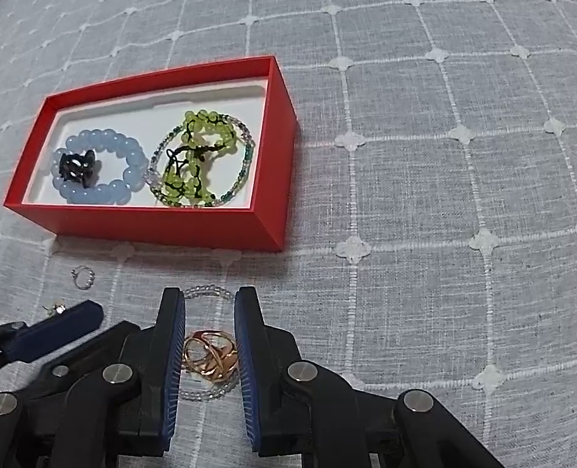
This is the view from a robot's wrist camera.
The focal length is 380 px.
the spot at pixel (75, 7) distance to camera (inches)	16.1
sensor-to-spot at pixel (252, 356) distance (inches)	3.5
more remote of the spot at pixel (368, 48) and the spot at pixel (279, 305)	spot at pixel (368, 48)
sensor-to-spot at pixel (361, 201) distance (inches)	8.2
